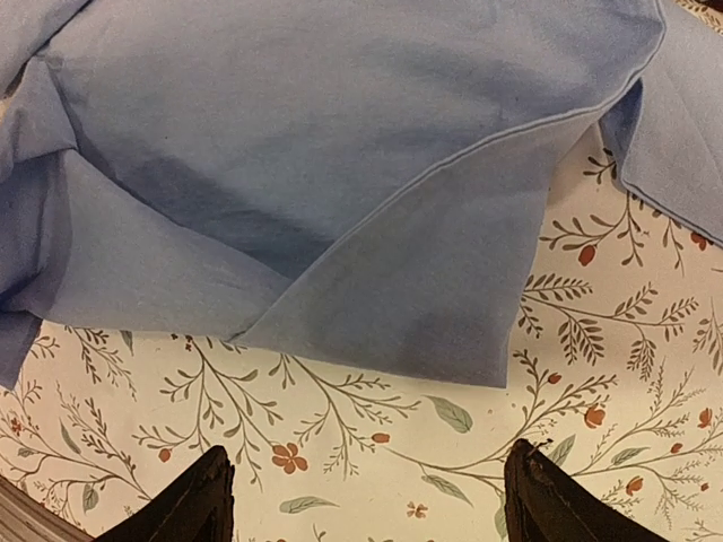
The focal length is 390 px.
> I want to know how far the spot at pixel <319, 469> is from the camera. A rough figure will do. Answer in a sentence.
I'd estimate 7 inches.
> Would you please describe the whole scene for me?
A rumpled, partly folded piece of blue fabric lies across a cream surface printed with leafy sprigs and small reddish flowers. Two dark gripper fingers reach in from the bottom edge, and a strip of brown, wood-like material shows in the bottom left corner.
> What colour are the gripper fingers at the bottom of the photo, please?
Black.
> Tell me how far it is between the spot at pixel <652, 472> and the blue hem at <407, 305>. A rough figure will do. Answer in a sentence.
I get 7 inches.
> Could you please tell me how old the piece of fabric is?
I can't tell its age from the photo.
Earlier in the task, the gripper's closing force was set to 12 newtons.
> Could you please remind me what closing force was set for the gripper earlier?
12 newtons.
